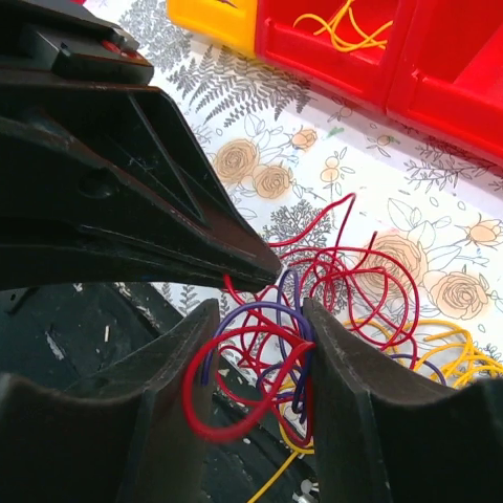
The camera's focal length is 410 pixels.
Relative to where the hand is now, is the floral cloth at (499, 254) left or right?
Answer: Right
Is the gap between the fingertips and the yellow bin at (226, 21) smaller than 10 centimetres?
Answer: No
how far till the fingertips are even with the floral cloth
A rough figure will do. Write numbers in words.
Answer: Six centimetres
